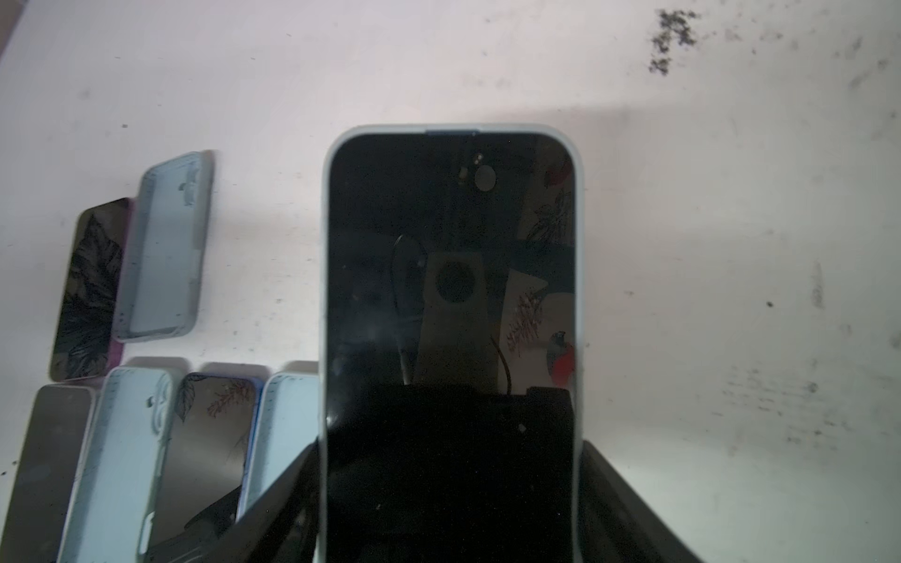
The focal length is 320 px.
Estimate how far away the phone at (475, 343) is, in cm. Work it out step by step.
Real size ≈ 7.0 cm
Opposite edges: (322, 343), (579, 344)
Size in pixels = √((579 - 322)² + (344 - 343)²) = 257 px
Distance = focal length × real size / size in pixels = 320 × 7.0 / 257 = 8.7 cm
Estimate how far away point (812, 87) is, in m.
0.17
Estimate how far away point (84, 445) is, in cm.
23.5
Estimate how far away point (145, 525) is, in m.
0.21
